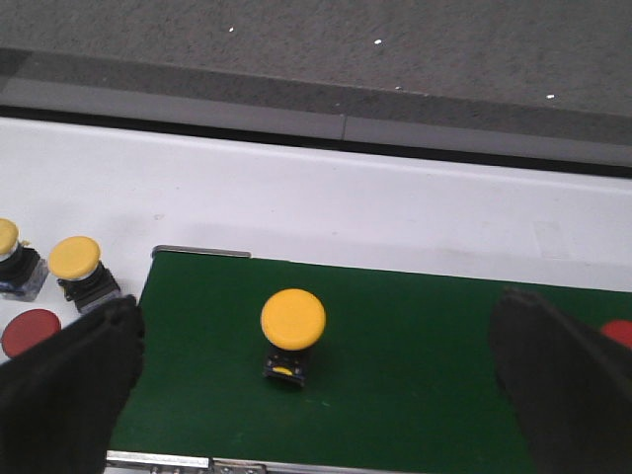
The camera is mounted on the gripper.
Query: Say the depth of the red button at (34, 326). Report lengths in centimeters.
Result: 33.8 cm
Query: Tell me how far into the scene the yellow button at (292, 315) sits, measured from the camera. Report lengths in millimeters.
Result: 303 mm
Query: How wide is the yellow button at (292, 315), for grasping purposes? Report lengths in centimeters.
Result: 4.0 cm
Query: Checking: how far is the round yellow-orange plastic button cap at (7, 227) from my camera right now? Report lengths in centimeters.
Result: 38.0 cm
